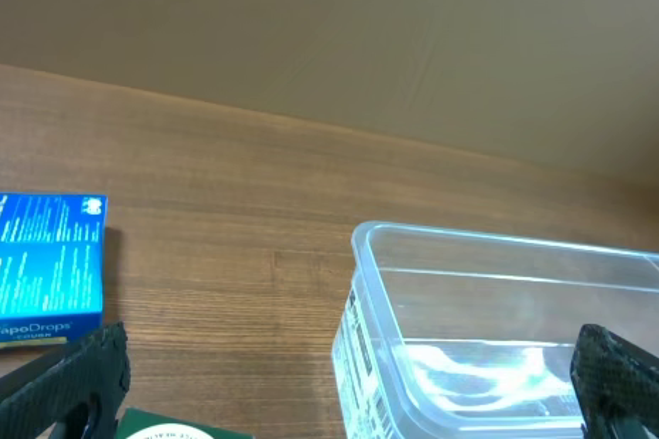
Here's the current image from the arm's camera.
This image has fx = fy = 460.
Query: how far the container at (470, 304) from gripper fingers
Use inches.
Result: 10.4 in
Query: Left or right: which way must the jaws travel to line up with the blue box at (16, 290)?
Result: Left
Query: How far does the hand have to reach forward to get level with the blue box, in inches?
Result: 5.0 in
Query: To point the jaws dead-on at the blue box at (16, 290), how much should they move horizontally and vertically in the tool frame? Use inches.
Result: Left: 7.2 in, then down: 3.5 in
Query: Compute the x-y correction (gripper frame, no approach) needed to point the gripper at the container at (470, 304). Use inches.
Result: Right: 3.4 in, then down: 6.2 in
